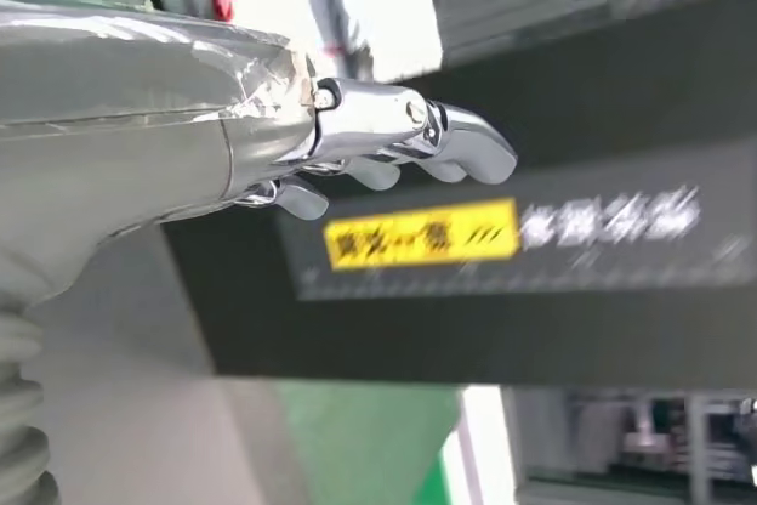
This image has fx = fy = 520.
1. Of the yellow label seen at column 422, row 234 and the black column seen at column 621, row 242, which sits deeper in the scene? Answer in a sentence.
Of the yellow label seen at column 422, row 234 and the black column seen at column 621, row 242, the one farther from the camera is the yellow label.
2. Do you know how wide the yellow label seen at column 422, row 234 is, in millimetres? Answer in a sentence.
The real width of the yellow label seen at column 422, row 234 is roughly 25 millimetres.
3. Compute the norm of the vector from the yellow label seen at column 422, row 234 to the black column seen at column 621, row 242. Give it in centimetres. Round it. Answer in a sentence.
The direct distance between the yellow label seen at column 422, row 234 and the black column seen at column 621, row 242 works out to 8 centimetres.
